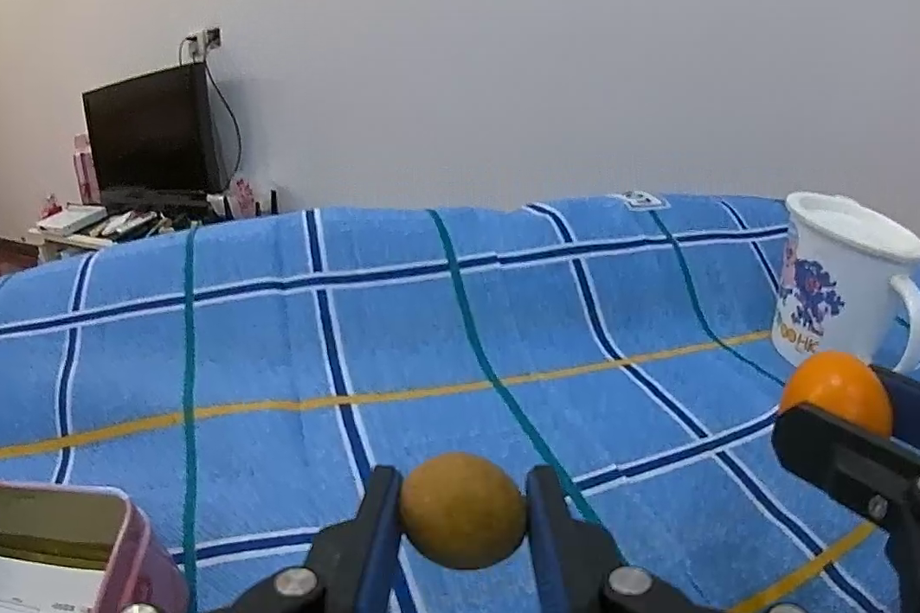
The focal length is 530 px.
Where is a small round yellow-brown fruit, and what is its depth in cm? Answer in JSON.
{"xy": [461, 507], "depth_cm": 10.5}
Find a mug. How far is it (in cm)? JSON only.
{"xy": [851, 258], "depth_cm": 22.9}
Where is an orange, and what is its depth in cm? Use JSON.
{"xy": [836, 383], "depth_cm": 11.5}
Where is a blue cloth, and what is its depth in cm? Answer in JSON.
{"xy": [317, 309], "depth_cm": 28.3}
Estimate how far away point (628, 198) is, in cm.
36.2
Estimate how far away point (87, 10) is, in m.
1.48
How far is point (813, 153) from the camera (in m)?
0.94
